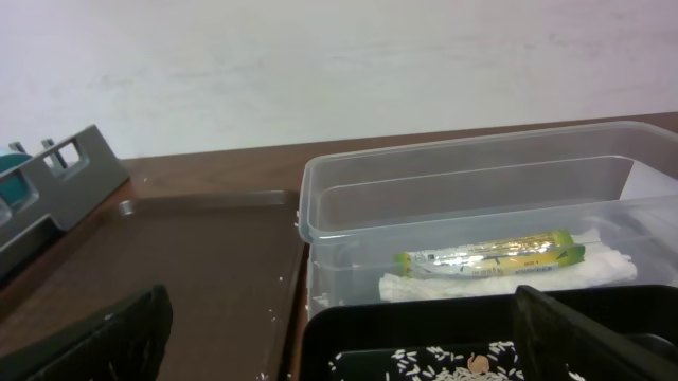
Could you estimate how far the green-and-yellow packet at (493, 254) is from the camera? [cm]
I'd say 26.2 centimetres.
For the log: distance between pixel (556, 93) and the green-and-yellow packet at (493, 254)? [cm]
Approximately 44.3 centimetres.
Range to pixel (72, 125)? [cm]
Roughly 62.6 centimetres from the viewpoint.
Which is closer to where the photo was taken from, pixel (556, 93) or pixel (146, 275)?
The closer one is pixel (146, 275).
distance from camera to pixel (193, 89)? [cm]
That's 58.4 centimetres.
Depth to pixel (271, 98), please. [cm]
Somewhere near 58.7 centimetres.
